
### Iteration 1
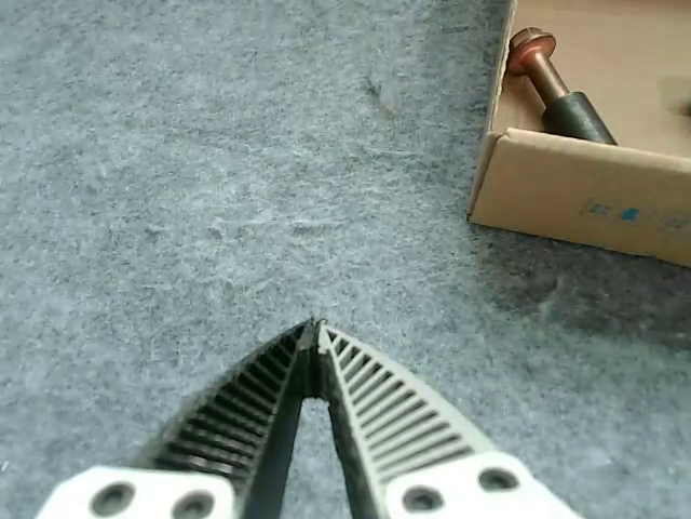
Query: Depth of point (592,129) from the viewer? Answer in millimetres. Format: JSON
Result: {"answer_mm": 176}
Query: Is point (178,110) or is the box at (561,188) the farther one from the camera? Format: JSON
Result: {"answer": "point (178,110)"}

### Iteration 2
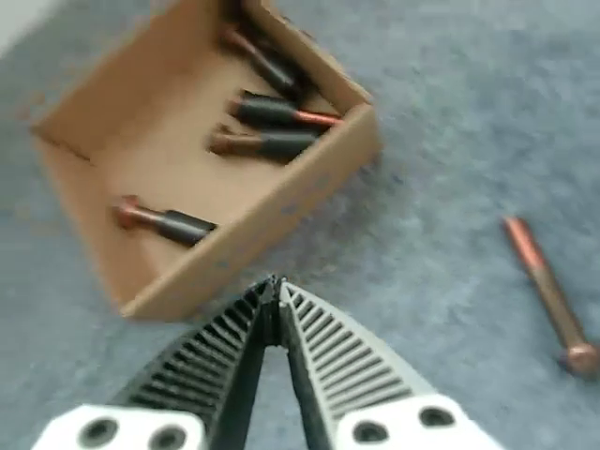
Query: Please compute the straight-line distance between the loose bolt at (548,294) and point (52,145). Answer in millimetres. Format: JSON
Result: {"answer_mm": 286}
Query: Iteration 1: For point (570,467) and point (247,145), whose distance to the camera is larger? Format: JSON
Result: {"answer": "point (247,145)"}
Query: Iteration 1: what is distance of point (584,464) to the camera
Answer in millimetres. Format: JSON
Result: {"answer_mm": 150}
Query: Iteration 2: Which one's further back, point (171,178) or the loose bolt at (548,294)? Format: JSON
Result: {"answer": "point (171,178)"}
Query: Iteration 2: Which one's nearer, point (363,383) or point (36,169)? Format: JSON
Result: {"answer": "point (363,383)"}
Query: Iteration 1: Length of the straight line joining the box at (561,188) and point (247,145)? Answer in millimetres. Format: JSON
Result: {"answer_mm": 128}
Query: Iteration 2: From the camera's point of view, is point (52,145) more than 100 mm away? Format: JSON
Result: {"answer": true}
